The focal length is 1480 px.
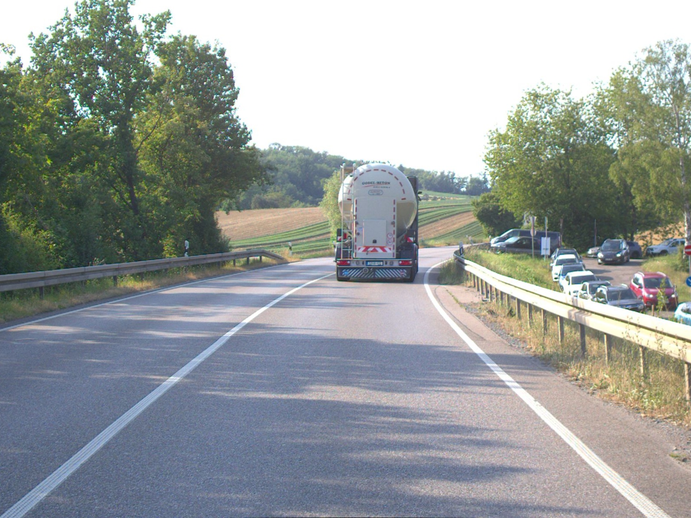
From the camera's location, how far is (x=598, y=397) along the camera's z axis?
15000 mm

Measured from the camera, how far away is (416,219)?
155ft

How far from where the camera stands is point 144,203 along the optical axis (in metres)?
59.5

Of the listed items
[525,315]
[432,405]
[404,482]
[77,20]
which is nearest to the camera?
[404,482]

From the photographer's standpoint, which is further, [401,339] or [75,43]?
[75,43]

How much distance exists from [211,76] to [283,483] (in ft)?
193

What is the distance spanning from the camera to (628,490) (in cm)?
941

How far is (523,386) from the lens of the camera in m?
15.9

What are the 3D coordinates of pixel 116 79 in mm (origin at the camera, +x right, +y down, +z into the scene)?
(-9316, -7275, 60184)

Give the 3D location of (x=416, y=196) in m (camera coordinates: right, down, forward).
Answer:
(2.21, -1.96, 46.39)

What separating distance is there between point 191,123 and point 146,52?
472cm

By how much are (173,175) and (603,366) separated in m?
51.0

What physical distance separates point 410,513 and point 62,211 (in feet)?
131

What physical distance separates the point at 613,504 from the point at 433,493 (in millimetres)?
1109

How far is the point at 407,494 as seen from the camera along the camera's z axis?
29.8ft

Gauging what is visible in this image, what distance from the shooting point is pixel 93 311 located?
3006cm

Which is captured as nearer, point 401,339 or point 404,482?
point 404,482

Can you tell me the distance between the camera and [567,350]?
19.3 m

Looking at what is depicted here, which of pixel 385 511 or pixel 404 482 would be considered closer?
pixel 385 511

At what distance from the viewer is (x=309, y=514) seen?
8.44 meters

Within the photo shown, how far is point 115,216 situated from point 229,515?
4656cm

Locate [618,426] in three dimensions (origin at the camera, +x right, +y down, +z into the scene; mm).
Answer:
(2338, 1422, 12678)

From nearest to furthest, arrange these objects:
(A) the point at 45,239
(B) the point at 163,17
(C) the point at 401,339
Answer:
(C) the point at 401,339, (A) the point at 45,239, (B) the point at 163,17
